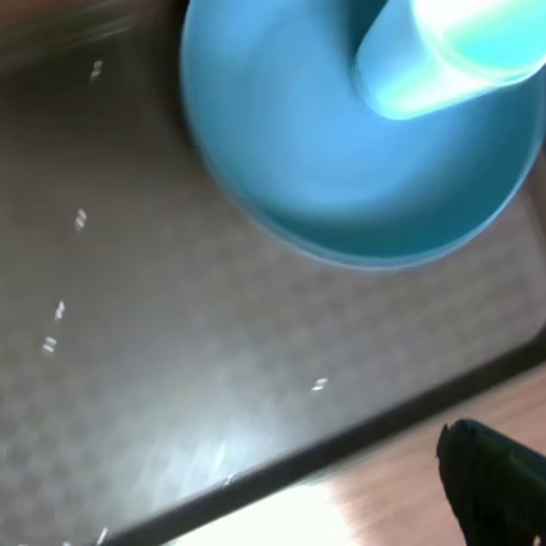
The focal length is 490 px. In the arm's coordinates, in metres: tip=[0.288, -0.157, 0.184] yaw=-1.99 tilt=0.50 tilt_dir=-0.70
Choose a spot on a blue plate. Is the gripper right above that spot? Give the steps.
Blue plate: pixel (376, 190)
Where the gripper would land: (150, 339)
Gap right in the image ≈ 0.137 m
Gap up in the image ≈ 0.092 m
Image right, in the arm's axes = (cos(yaw), sin(yaw)) = (cos(-1.99), sin(-1.99)) = (-0.407, -0.913)
Image up, in the arm's axes = (-sin(yaw), cos(yaw)) = (0.913, -0.407)
Move = gap right × image right + gap up × image up = 0.137 × (-0.407, -0.913) + 0.092 × (0.913, -0.407) = (0.028, -0.163) m
Goal = tip + move = (0.288, -0.157) + (0.028, -0.163) = (0.316, -0.320) m
Distance to move = √(0.028² + (-0.163)²) = 0.165 m
Lined up (within 0.02 m)? 0.165 ≥ 0.02, so no
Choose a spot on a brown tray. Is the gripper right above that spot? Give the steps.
Brown tray: pixel (164, 364)
Where the gripper would land: (150, 339)
Gap right in the image ≈ 0.008 m
Gap up in the image ≈ -0.015 m
Image right, in the arm's axes = (cos(yaw), sin(yaw)) = (cos(-1.99), sin(-1.99)) = (-0.407, -0.913)
Image up, in the arm's axes = (-sin(yaw), cos(yaw)) = (0.913, -0.407)
Move = gap right × image right + gap up × image up = 0.008 × (-0.407, -0.913) + (-0.015) × (0.913, -0.407) = (-0.017, -0.001) m
Goal = tip + move = (0.288, -0.157) + (-0.017, -0.001) = (0.271, -0.158) m
Distance to move = √((-0.017)² + (-0.001)²) = 0.017 m
Lined up (within 0.02 m)? 0.017 < 0.02, so yes
